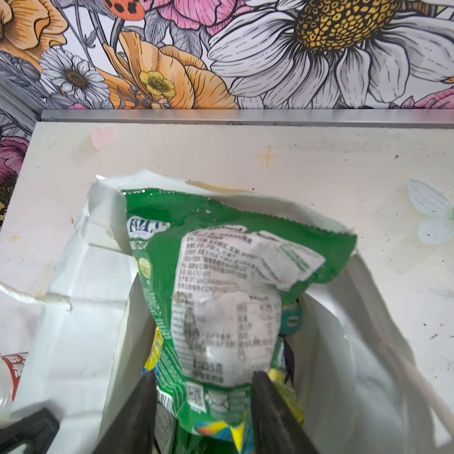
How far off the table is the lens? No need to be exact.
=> About 378mm.
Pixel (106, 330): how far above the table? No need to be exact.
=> About 231mm.
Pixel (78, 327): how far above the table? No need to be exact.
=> About 245mm.
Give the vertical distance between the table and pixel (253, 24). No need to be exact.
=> About 126mm.
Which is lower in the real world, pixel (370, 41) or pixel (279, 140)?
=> Pixel (279, 140).
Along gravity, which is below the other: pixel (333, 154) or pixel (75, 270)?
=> Pixel (333, 154).
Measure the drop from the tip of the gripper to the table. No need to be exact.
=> About 279mm.
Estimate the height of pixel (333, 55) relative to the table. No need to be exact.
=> About 78mm.
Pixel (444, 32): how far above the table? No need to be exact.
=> About 96mm.
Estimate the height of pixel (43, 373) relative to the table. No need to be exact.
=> About 251mm.
